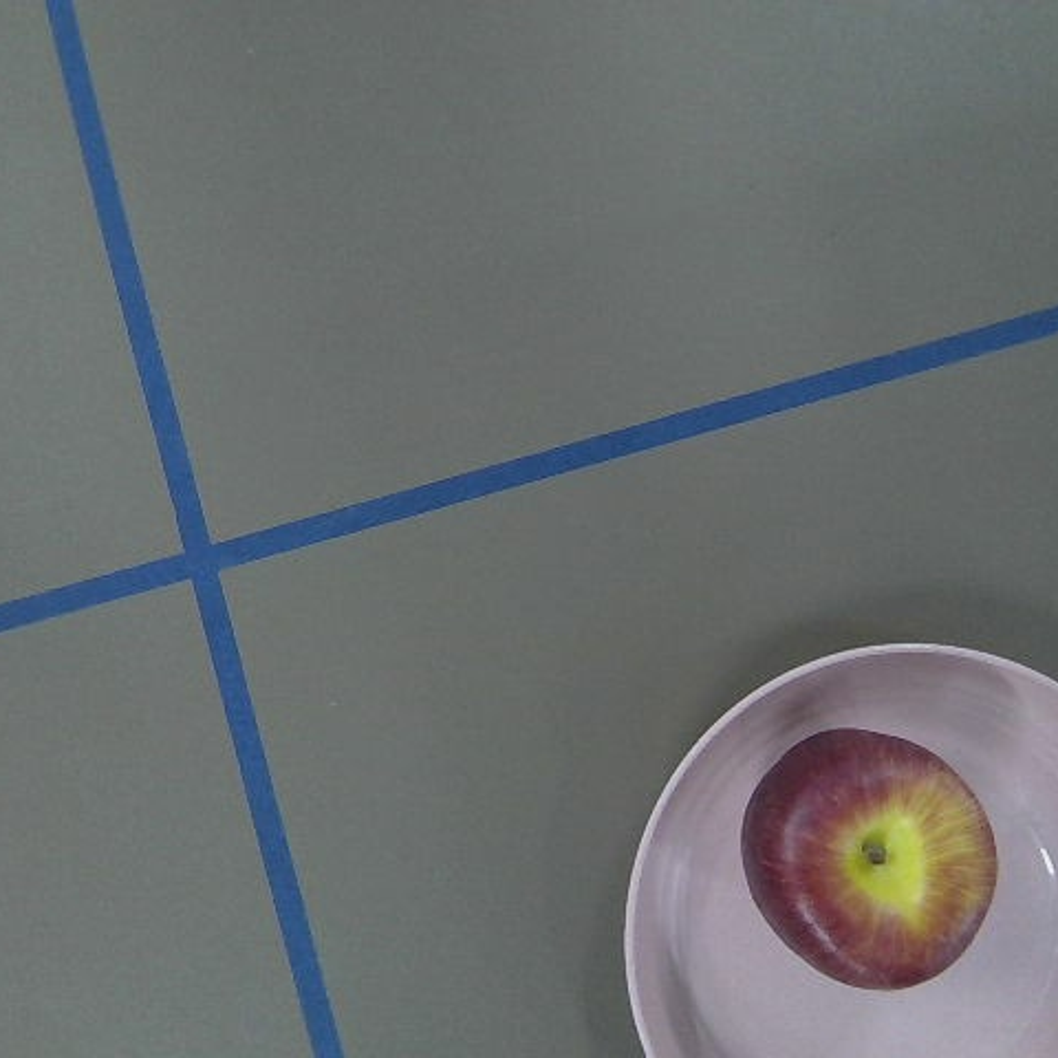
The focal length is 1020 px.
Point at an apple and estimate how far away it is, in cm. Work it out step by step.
Pixel: (865, 838)
Opposite edges: (785, 942), (955, 772)
Size in pixels = sqrt((955 - 785)**2 + (942 - 772)**2) = 240 px
Real size ~ 7.3 cm
Distance = focal length * real size / size in pixels = 1020 * 7.3 / 240 = 31.0 cm
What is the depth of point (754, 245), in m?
0.39
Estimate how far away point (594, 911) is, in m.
0.37
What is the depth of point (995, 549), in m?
0.38
